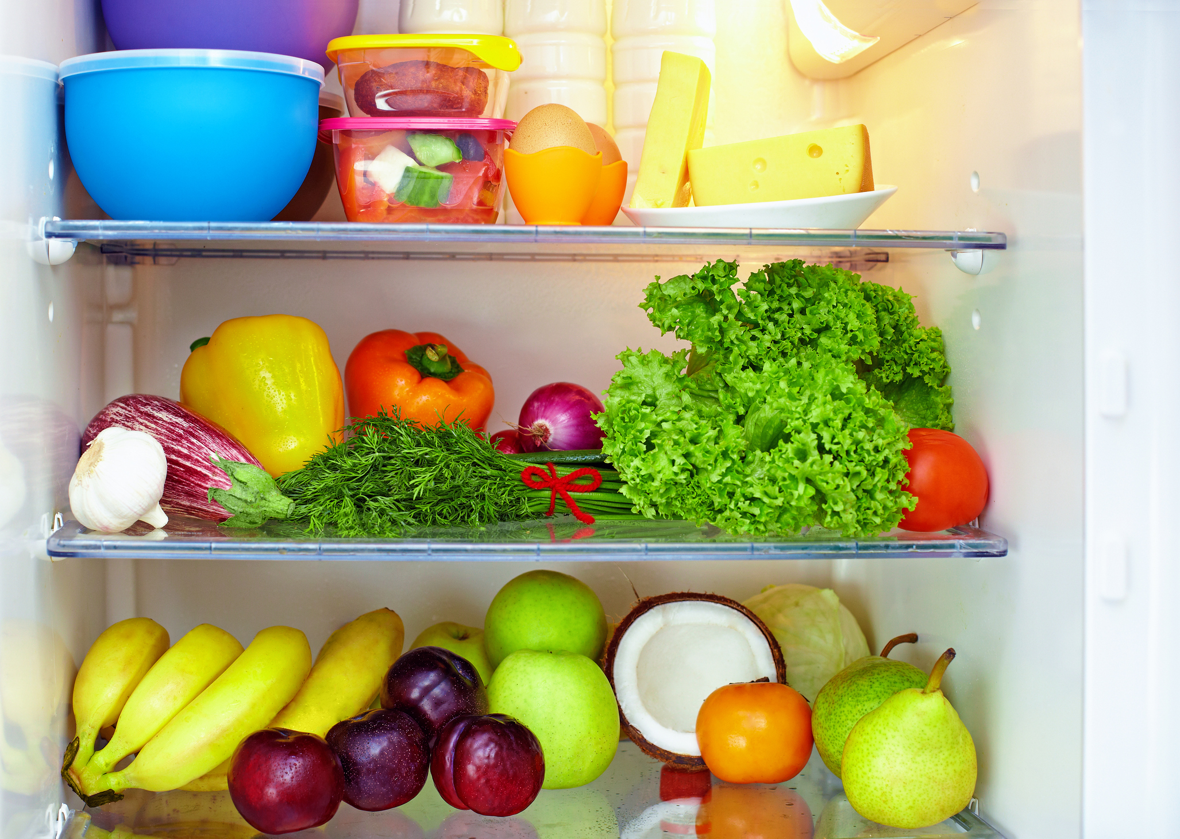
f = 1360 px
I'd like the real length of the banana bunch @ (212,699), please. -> 212 mm
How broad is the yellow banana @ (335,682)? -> 45 mm
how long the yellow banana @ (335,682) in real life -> 171 mm
